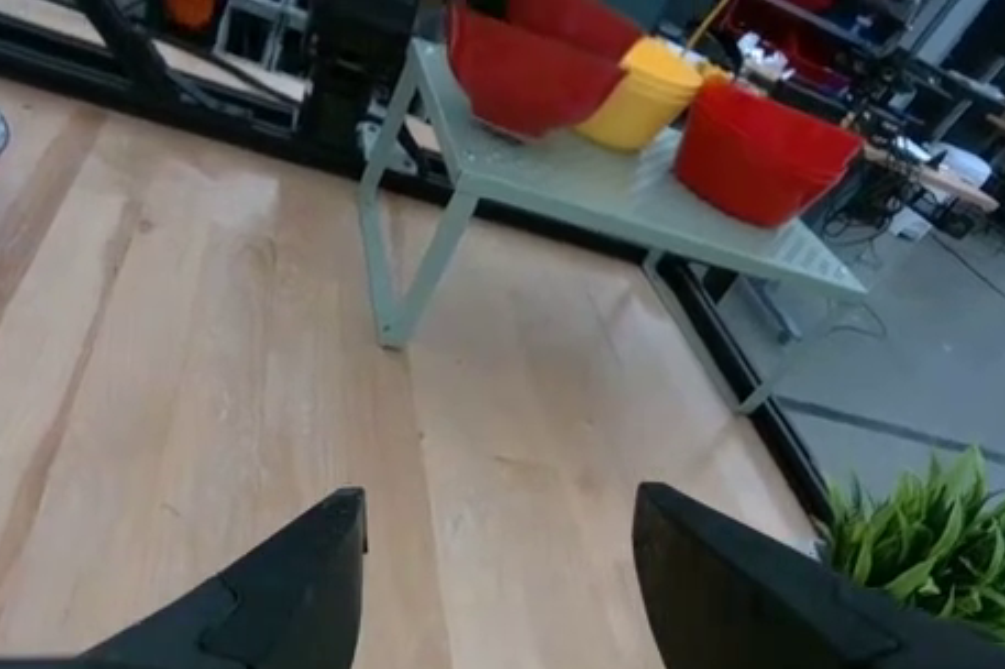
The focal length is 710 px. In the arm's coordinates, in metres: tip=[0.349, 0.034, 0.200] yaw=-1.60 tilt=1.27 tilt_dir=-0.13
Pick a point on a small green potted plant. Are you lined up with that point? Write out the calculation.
Small green potted plant: at (957, 544)
Spot straight below the gripper: below the image
Gap right in the image ~ 0.265 m
Gap up in the image ~ 0.128 m
Image right, in the arm's axes = (cos(yaw), sin(yaw)) = (cos(-1.60), sin(-1.60)) = (-0.029, -1.000)
Image up, in the arm's axes = (-sin(yaw), cos(yaw)) = (1.000, -0.029)
Move = gap right * image right + gap up * image up = 0.265 * (-0.029, -1.000) + 0.128 * (1.000, -0.029) = (0.120, -0.269) m
New position = tip + move = (0.349, 0.034) + (0.120, -0.269) = (0.469, -0.235) m
Distance to move = sqrt(0.120**2 + (-0.269)**2) = 0.295 m
Lined up (within 0.02 m)? 0.295 >= 0.02, so no
